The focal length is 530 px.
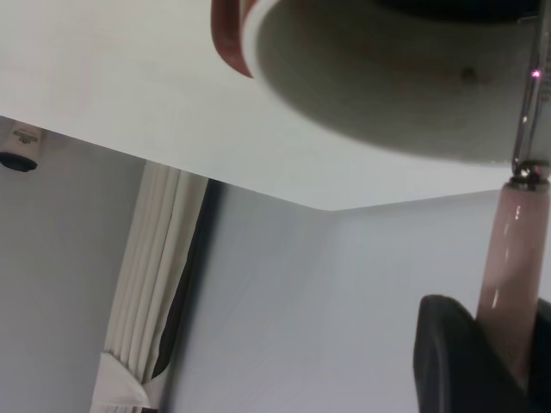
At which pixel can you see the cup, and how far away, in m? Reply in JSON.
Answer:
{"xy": [387, 85], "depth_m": 0.137}

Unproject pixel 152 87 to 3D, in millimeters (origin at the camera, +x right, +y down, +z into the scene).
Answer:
(-93, -91, 384)

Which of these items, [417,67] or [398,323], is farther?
[398,323]

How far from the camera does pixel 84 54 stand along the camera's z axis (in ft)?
1.16

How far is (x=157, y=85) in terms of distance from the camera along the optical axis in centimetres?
38.0

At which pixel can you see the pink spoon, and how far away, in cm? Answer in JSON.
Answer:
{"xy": [514, 258], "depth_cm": 10.4}

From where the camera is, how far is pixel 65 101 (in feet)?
1.51

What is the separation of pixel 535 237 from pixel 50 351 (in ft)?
5.02

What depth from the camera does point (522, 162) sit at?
0.345ft

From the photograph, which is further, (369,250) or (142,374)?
(142,374)

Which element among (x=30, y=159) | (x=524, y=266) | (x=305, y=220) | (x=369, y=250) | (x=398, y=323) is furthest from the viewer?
(x=30, y=159)

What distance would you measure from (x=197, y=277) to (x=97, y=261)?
1.394ft

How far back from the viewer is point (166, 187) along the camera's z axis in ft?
4.04

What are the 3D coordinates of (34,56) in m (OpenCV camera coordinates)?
(-0.174, -0.111, 0.376)

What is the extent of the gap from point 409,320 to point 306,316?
0.21 m

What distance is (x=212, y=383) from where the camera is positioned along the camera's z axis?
0.96 metres

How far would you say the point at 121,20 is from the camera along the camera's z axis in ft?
0.97

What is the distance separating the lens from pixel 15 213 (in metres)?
1.43

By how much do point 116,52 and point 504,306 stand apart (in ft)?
0.99
